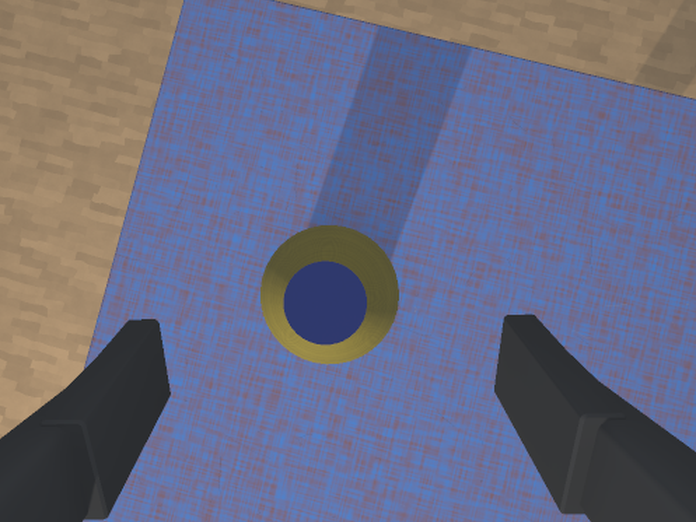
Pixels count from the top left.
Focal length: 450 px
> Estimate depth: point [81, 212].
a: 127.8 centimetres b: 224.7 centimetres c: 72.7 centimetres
a
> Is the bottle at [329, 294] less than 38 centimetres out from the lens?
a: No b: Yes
b
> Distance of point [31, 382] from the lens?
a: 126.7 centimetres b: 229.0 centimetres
a
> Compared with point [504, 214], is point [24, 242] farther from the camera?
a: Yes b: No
a
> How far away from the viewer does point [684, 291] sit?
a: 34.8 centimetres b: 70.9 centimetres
a
